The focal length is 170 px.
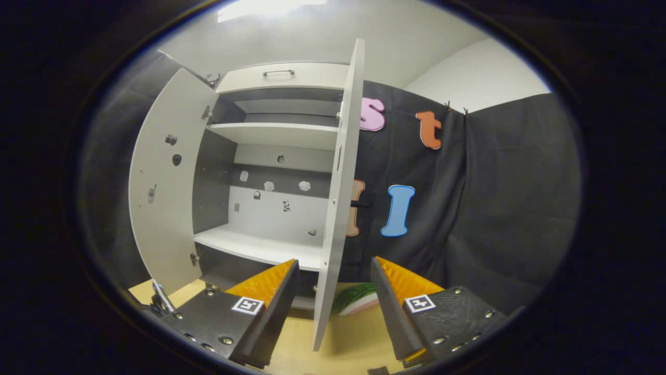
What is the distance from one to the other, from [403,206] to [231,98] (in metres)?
0.954

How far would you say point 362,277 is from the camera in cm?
78.6

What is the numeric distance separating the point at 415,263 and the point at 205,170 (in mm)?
1151

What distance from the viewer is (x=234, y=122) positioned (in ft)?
1.954

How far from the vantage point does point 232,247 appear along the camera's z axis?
44.4 centimetres

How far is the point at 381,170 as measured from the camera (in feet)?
2.490

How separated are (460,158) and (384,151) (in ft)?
1.618

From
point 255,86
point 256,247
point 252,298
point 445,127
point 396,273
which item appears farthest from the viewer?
point 445,127

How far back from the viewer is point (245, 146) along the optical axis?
2.285 feet

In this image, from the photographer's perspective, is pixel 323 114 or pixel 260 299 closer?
pixel 260 299

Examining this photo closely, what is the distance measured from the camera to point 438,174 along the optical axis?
2.513 ft

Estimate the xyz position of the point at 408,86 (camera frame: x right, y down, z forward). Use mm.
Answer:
(879, -1406, 1438)

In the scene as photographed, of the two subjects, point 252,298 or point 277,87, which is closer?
point 252,298

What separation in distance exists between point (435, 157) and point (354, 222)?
1.948 ft

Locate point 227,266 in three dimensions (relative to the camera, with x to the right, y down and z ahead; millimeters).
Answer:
(-452, 359, 526)

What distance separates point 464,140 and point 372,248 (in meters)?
0.929

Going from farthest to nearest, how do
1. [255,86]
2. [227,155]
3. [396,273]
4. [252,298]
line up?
[227,155]
[255,86]
[396,273]
[252,298]

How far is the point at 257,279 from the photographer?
0.328 feet

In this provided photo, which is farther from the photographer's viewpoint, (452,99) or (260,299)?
(452,99)

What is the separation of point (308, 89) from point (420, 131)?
2.052ft

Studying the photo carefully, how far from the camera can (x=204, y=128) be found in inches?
16.33

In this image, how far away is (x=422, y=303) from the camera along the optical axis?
60 mm

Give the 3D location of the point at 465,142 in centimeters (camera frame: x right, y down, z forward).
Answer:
(81.9, -34.2, 75.5)
